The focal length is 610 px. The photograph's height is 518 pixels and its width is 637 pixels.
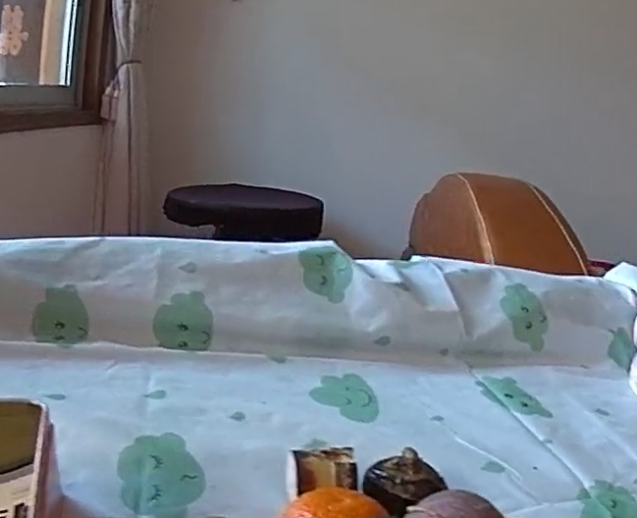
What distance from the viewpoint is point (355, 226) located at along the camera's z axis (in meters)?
2.634

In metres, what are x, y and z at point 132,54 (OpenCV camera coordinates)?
(-0.720, -0.847, 2.238)

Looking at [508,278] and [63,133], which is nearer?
[508,278]

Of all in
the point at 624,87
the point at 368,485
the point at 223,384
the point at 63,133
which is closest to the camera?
the point at 368,485

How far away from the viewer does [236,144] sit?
2.580 metres

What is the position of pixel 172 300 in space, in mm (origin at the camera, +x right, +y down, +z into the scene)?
(-106, 29, 429)

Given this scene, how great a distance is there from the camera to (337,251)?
508 mm

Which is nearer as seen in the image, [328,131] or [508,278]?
[508,278]

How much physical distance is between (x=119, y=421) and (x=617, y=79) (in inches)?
105.57

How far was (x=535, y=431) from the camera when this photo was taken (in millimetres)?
360

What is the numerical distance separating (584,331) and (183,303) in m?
0.352

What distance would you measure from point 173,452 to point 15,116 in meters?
1.758

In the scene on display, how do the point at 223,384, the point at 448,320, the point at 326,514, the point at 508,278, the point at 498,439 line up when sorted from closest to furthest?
the point at 326,514 → the point at 498,439 → the point at 223,384 → the point at 448,320 → the point at 508,278

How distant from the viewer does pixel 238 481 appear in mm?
274

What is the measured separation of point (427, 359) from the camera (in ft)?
1.505

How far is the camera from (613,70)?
7.763 feet

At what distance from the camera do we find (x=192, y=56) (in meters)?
2.511

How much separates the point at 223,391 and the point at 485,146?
2.358 metres

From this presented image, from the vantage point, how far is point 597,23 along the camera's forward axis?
2.331m

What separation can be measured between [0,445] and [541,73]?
2607 millimetres

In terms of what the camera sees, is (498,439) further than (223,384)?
No

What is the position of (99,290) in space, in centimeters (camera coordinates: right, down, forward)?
(-16.0, 1.9, 42.1)

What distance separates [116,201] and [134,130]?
0.968ft
